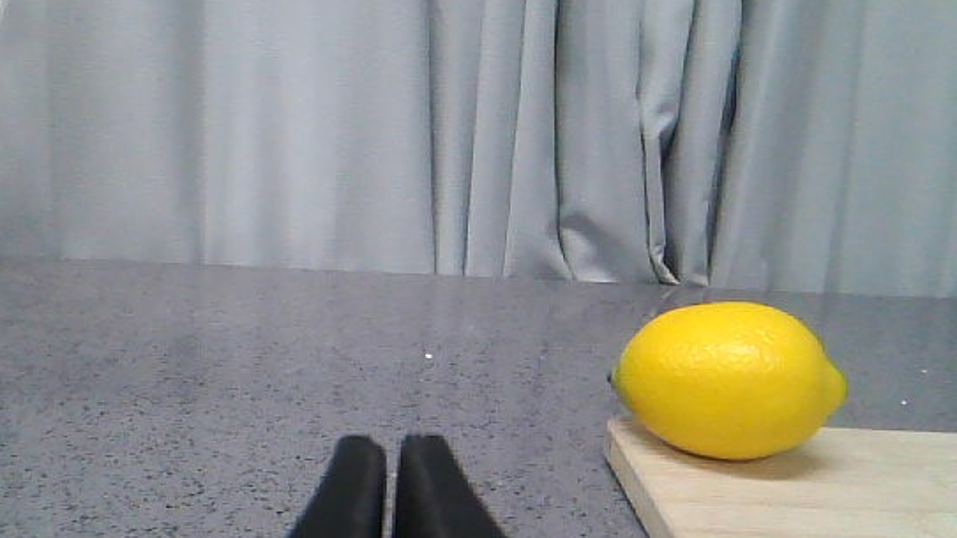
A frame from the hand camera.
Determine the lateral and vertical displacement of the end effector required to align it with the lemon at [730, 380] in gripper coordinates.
0.138 m right, then 0.099 m down
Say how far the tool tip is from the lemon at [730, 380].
~0.270 m
